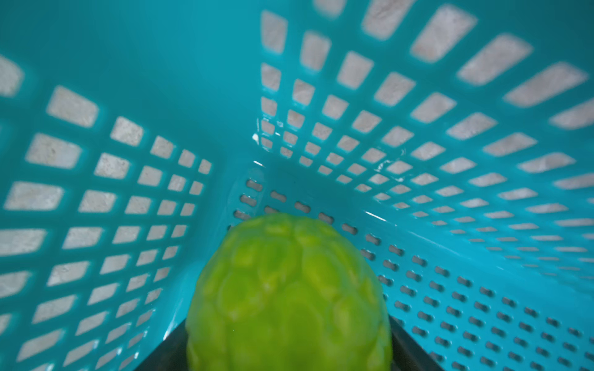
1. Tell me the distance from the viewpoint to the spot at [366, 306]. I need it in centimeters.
About 6.5 cm
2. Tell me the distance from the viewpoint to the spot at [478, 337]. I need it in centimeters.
About 12.7 cm
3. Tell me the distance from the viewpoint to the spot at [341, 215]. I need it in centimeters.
About 12.7 cm
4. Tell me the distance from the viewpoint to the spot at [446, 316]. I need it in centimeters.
About 12.7 cm
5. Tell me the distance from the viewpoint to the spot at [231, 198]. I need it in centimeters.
About 12.5 cm
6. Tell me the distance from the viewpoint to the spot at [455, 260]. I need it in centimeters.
About 12.8 cm
